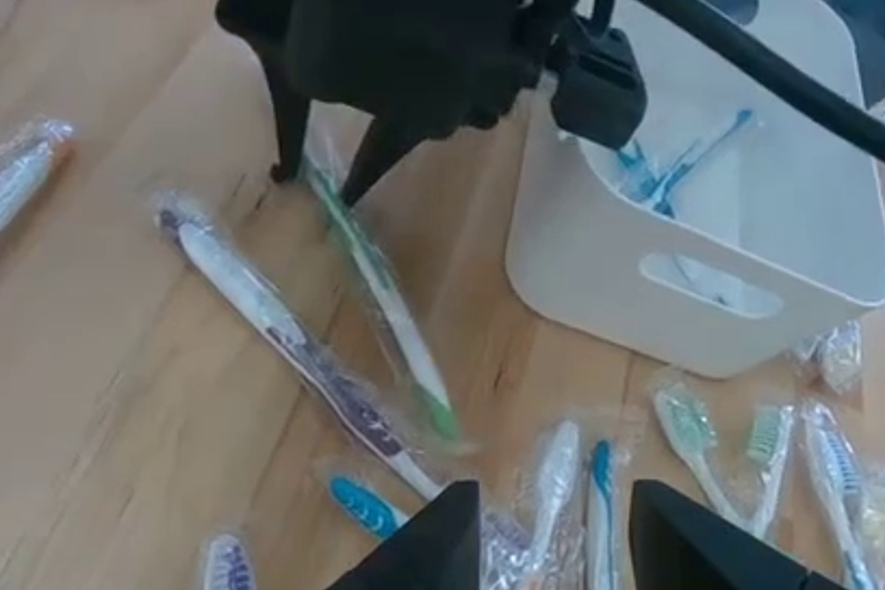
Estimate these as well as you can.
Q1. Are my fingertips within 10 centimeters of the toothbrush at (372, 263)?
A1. no

